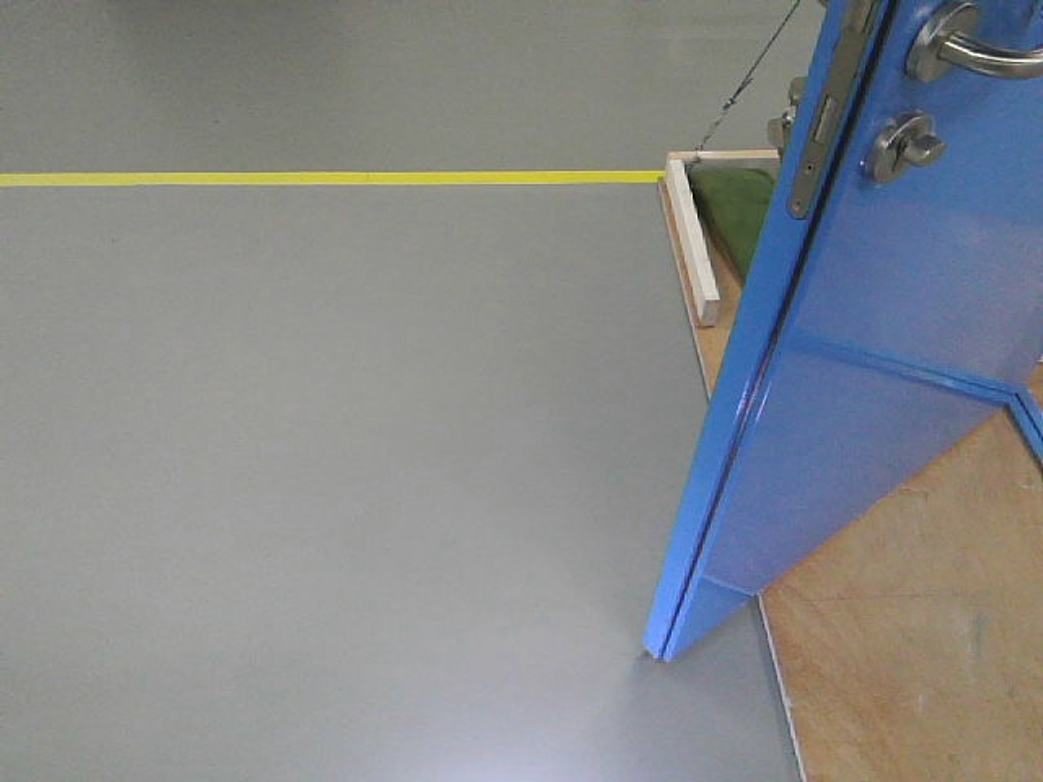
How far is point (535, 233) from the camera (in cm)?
197.3
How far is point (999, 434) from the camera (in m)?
1.546
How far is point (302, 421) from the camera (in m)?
1.608
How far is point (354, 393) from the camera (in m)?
1.661
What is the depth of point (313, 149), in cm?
221.2
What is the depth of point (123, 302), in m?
1.892
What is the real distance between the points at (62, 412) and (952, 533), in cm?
172.9
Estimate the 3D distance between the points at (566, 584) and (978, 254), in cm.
81.5
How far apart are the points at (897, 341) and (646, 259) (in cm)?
106.1
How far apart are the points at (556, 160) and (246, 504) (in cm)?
127.3
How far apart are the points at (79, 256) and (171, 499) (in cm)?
81.4
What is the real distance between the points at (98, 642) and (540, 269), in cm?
119.3
